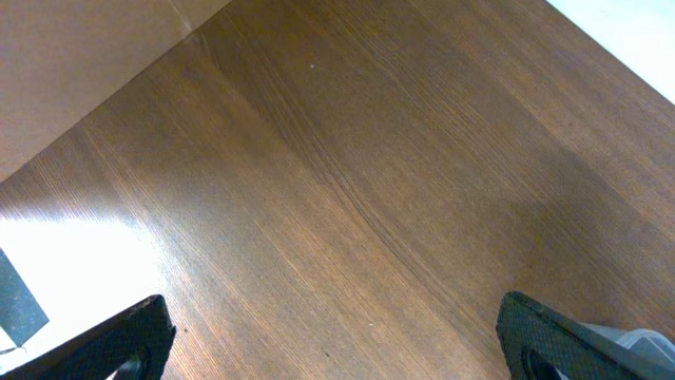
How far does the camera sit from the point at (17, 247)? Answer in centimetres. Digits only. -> 46.0
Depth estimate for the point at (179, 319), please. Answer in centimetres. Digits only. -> 43.3
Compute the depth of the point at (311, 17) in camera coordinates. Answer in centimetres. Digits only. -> 51.0
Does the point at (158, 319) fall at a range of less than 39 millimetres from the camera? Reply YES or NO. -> NO.
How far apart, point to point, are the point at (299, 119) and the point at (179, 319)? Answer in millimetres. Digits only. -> 304
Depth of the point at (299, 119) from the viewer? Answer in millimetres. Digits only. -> 479
